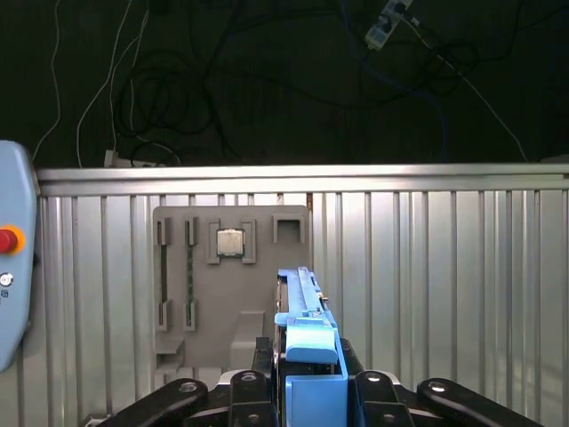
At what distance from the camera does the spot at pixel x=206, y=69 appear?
127.9cm
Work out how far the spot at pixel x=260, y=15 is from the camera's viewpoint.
127.0cm
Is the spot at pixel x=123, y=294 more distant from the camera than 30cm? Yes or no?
yes
